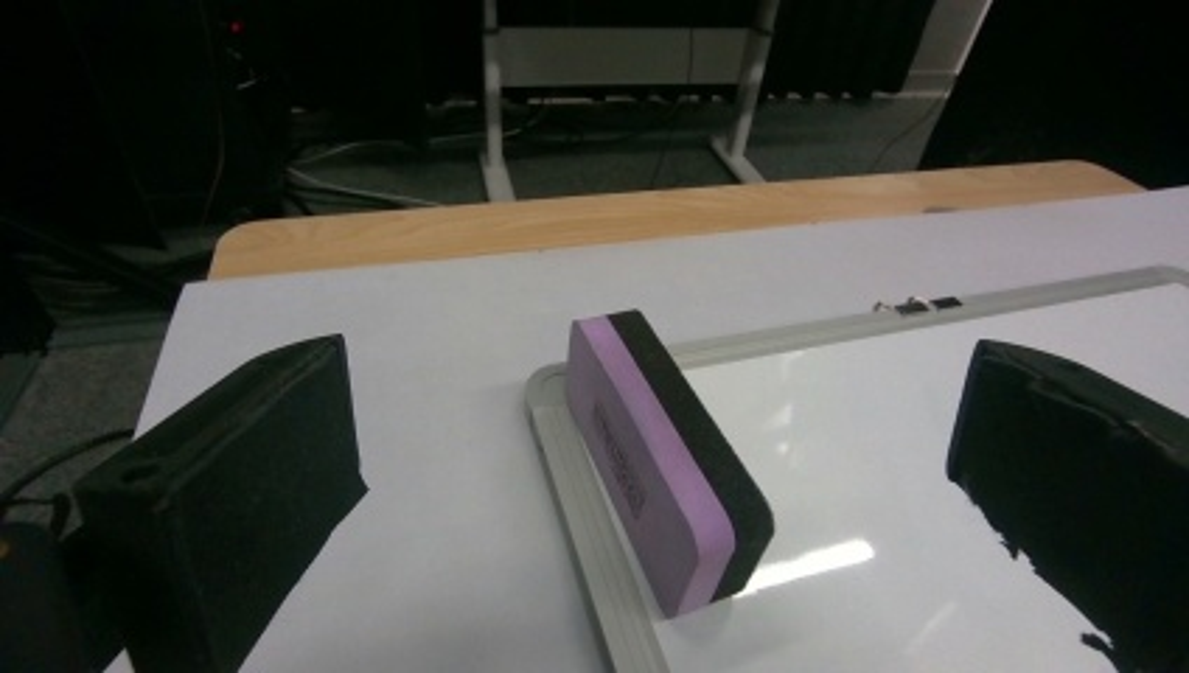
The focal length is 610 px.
- the eraser located at 682,492 depth (from camera): 18 cm
